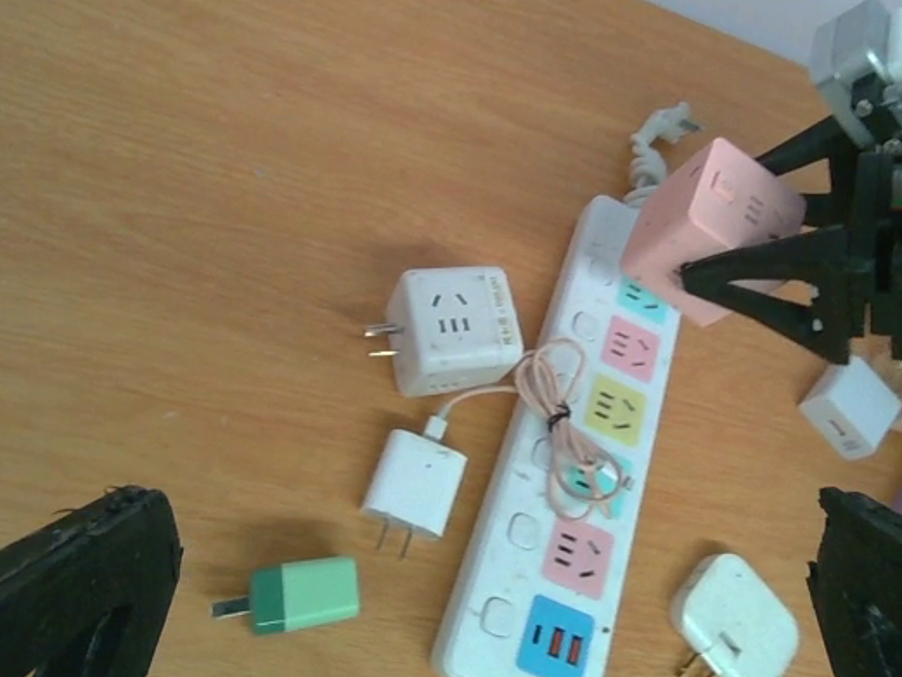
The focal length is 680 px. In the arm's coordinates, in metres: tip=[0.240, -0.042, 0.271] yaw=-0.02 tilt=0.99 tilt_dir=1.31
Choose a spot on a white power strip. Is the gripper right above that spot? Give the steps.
White power strip: at (528, 627)
Going straight down, the gripper lands at: (309, 605)
Offset right in the image ≈ 0.105 m
Offset up in the image ≈ -0.006 m
Image right, in the arm's axes = (cos(yaw), sin(yaw)) = (cos(-0.02), sin(-0.02)) = (1.000, -0.020)
Image up, in the arm's axes = (-sin(yaw), cos(yaw)) = (0.020, 1.000)
Move = offset right * image right + offset up * image up = 0.105 * (1.000, -0.020) + (-0.006) * (0.020, 1.000) = (0.105, -0.008) m
Target = tip + move = (0.240, -0.042) + (0.105, -0.008) = (0.345, -0.050) m
Distance to move = sqrt(0.105^2 + (-0.008)^2) = 0.105 m
Lined up (within 0.02 m)? 0.105 >= 0.02, so no
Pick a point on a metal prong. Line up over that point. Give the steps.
Metal prong: at (236, 606)
Going straight down, the gripper lands at: (309, 605)
Offset right in the image ≈ -0.029 m
Offset up in the image ≈ -0.002 m
Image right, in the arm's axes = (cos(yaw), sin(yaw)) = (cos(-0.02), sin(-0.02)) = (1.000, -0.020)
Image up, in the arm's axes = (-sin(yaw), cos(yaw)) = (0.020, 1.000)
Move = offset right * image right + offset up * image up = -0.029 * (1.000, -0.020) + (-0.002) * (0.020, 1.000) = (-0.029, -0.001) m
Target = tip + move = (0.240, -0.042) + (-0.029, -0.001) = (0.211, -0.043) m
Distance to move = sqrt((-0.029)^2 + (-0.001)^2) = 0.029 m
Lined up before moving (within 0.02 m)? 0.029 >= 0.02, so no
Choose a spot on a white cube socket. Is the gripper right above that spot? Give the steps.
White cube socket: at (850, 406)
Going straight down, the gripper lands at: (309, 605)
Offset right in the image ≈ 0.336 m
Offset up in the image ≈ 0.130 m
Image right, in the arm's axes = (cos(yaw), sin(yaw)) = (cos(-0.02), sin(-0.02)) = (1.000, -0.020)
Image up, in the arm's axes = (-sin(yaw), cos(yaw)) = (0.020, 1.000)
Move = offset right * image right + offset up * image up = 0.336 * (1.000, -0.020) + 0.130 * (0.020, 1.000) = (0.339, 0.123) m
Target = tip + move = (0.240, -0.042) + (0.339, 0.123) = (0.579, 0.081) m
Distance to move = sqrt(0.339^2 + 0.123^2) = 0.361 m
Lined up (within 0.02 m)? 0.361 >= 0.02, so no
